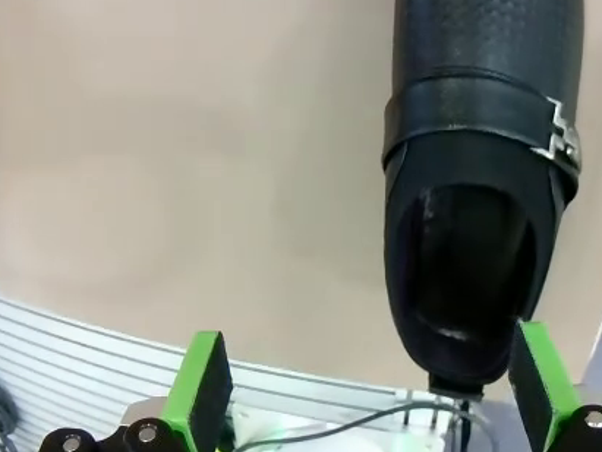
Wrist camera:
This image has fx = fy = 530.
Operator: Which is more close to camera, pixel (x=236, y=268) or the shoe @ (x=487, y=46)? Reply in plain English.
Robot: Pixel (x=236, y=268) and the shoe @ (x=487, y=46) differ in depth, and the closer of them is the shoe @ (x=487, y=46).
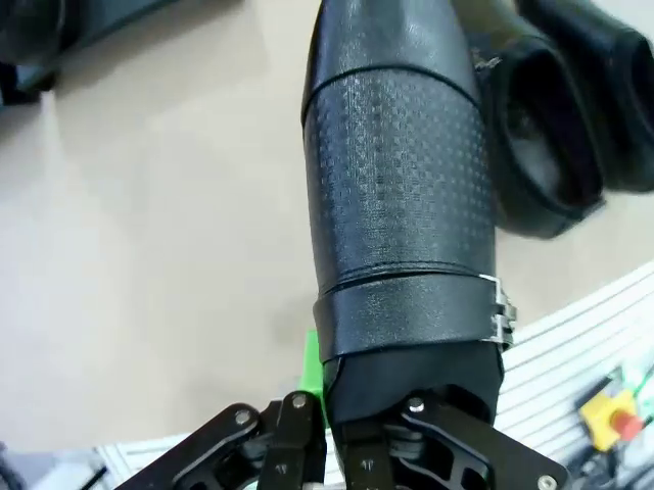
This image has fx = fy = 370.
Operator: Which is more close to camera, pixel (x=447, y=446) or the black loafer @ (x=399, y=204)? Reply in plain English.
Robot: Pixel (x=447, y=446) and the black loafer @ (x=399, y=204) differ in depth, and the closer of them is pixel (x=447, y=446).
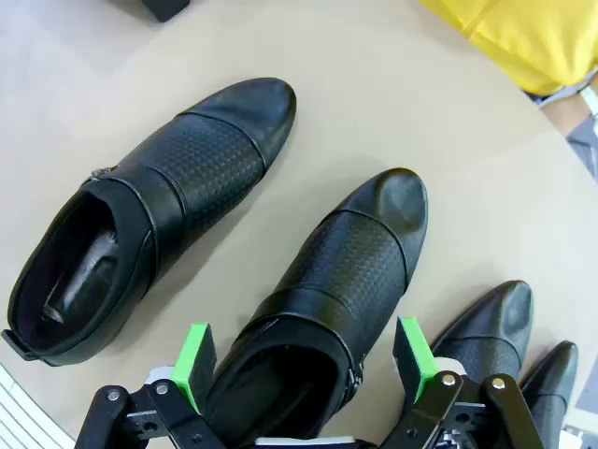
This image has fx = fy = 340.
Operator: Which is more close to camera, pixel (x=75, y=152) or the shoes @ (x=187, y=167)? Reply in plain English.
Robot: Pixel (x=75, y=152) and the shoes @ (x=187, y=167) differ in depth, and the closer of them is the shoes @ (x=187, y=167).
